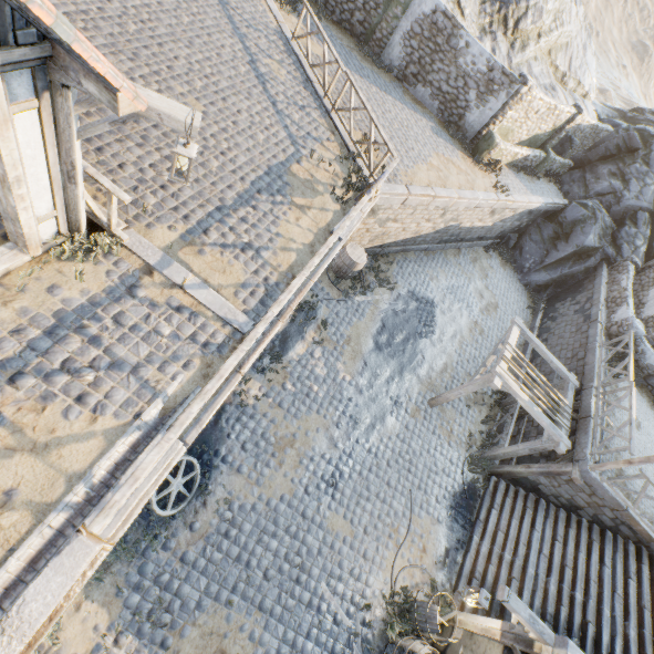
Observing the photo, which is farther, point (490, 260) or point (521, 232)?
point (521, 232)

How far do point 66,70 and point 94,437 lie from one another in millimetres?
4331

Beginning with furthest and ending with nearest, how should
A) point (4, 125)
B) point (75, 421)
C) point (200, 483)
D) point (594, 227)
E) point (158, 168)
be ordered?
point (594, 227) > point (200, 483) > point (158, 168) > point (75, 421) > point (4, 125)

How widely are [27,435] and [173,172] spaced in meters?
3.95

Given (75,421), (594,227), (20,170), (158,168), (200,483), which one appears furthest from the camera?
(594,227)

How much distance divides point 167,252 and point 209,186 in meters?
2.15

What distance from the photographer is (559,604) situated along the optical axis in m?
9.37

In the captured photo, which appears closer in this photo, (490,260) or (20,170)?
(20,170)

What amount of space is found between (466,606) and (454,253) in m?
14.5

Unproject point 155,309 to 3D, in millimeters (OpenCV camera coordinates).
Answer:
(-2903, -298, 6102)

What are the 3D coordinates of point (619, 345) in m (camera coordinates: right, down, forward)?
(10.79, 0.70, 12.76)

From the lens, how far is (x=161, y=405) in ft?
17.9

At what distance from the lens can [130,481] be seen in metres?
3.91

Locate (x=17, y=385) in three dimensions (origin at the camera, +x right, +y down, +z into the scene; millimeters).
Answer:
(-4072, 775, 4777)

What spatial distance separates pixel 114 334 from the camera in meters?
5.62

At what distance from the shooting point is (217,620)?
7203 millimetres

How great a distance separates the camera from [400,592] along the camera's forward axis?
9125mm

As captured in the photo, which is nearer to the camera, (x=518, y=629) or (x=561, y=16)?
(x=518, y=629)

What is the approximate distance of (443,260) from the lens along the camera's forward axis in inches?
682

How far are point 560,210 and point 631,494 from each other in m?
15.8

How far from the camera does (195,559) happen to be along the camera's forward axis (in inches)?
295

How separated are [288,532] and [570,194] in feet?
74.9

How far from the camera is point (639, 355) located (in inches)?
545
